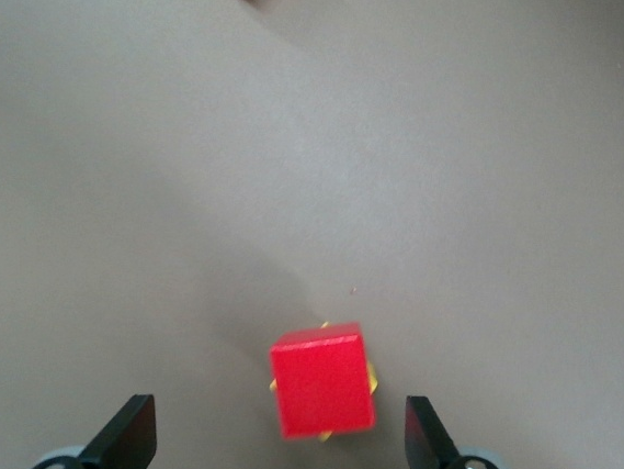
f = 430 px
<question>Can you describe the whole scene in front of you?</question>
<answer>A red block sits on a plain grey surface, with bits of something yellow poking out from beneath or behind it. The dark tips of my gripper show at the bottom left and bottom right. A small part of something brownish is just visible at the top edge, and soft shadows fall across the surface.</answer>
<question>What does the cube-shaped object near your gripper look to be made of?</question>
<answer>Probably painted wood</answer>
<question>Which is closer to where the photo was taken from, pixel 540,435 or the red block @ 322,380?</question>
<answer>The red block @ 322,380.</answer>
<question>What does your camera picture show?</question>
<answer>It shows a red block with yellow bits peeking out around it, on a grey surface near my two dark gripper fingers.</answer>
